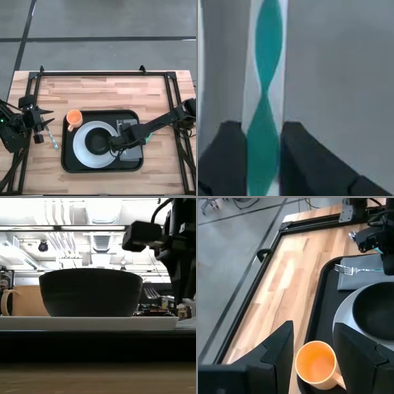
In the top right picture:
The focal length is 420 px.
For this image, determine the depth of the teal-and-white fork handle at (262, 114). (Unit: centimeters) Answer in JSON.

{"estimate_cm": 11}

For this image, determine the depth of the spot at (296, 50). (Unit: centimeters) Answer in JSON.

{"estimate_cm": 14}

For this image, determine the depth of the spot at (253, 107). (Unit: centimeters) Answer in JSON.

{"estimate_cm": 11}

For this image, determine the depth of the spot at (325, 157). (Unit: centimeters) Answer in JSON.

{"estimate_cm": 9}

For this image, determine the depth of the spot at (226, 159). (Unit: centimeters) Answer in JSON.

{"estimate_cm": 8}

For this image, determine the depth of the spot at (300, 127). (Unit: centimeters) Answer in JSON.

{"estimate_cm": 11}

